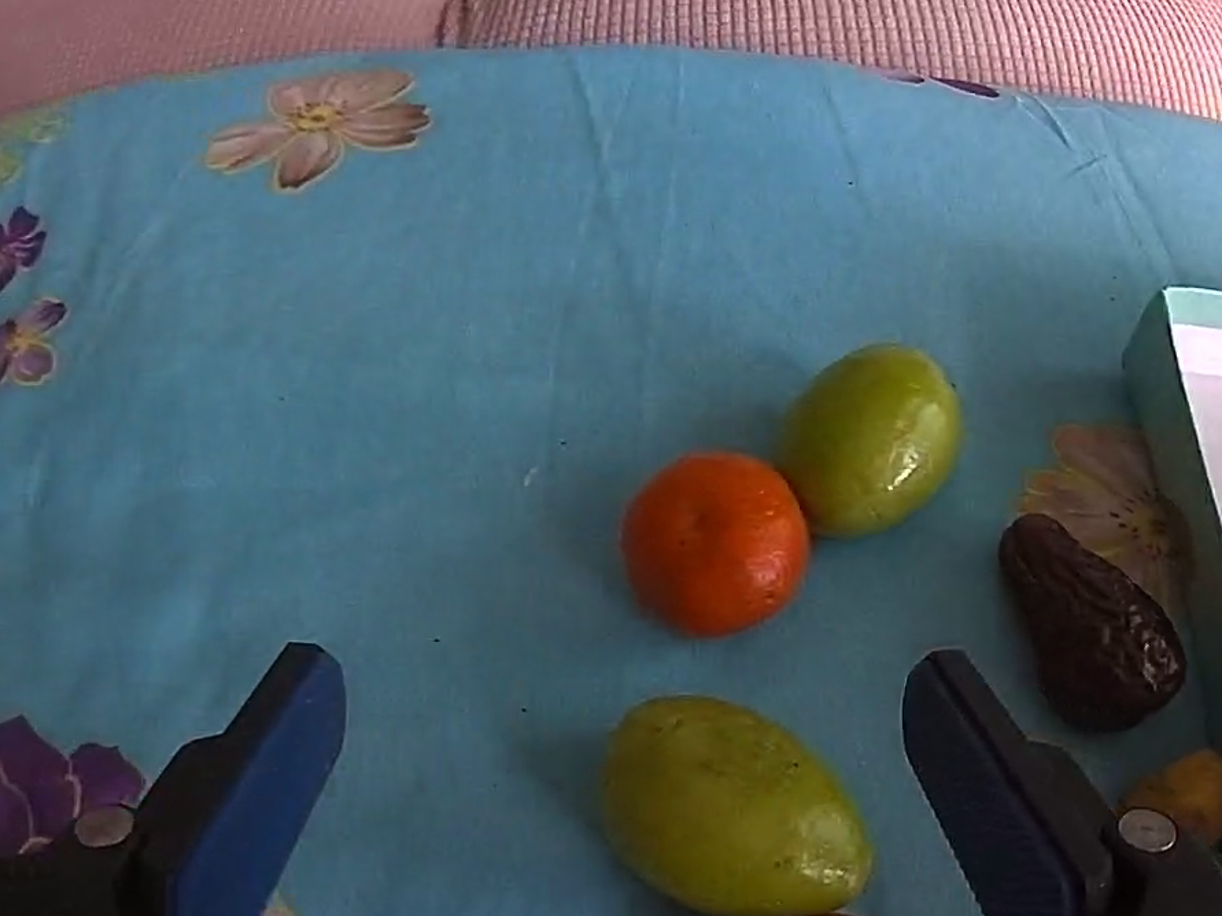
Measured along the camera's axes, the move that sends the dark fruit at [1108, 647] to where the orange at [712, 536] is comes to 0.08 meters to the left, 0.02 meters up and 0.02 meters forward.
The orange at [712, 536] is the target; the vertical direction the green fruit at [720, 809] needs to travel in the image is up.
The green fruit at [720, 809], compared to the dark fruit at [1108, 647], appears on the left side in the image.
